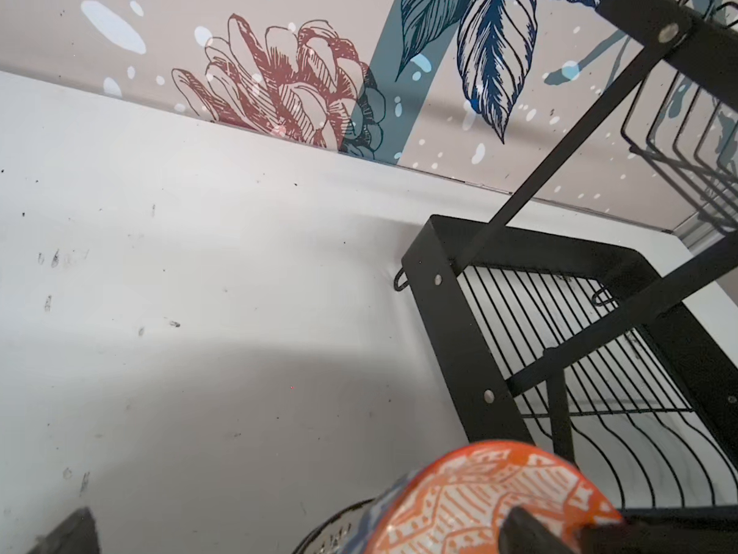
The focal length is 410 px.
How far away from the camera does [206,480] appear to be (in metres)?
0.226

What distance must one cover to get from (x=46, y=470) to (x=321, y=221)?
30.1cm

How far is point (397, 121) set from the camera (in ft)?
1.831

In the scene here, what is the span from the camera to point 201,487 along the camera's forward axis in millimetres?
222

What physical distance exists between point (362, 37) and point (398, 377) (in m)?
0.356

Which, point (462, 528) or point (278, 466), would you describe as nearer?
point (462, 528)

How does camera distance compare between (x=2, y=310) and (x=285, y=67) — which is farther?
(x=285, y=67)

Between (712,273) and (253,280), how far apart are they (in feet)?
0.898

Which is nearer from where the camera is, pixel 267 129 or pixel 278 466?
pixel 278 466

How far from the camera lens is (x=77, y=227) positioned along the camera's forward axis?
287 mm

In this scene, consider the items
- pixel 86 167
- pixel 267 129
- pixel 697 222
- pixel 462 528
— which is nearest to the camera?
pixel 462 528

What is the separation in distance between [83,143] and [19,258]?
0.139m

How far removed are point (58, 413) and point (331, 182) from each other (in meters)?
0.343

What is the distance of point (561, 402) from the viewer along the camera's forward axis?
0.835 feet

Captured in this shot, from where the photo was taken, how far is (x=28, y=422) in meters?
0.198

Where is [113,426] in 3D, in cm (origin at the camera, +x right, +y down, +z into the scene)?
(-15.2, 8.3, 21.9)

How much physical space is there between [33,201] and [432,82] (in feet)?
1.484

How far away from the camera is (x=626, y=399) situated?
41.4 cm

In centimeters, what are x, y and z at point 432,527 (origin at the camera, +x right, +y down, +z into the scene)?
(2.1, 8.5, 15.2)

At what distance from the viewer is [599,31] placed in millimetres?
549

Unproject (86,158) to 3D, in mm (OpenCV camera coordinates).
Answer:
(-252, -100, 332)

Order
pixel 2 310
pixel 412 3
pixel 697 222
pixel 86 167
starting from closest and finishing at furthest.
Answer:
pixel 2 310 → pixel 86 167 → pixel 412 3 → pixel 697 222

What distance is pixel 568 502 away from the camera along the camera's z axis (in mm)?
146
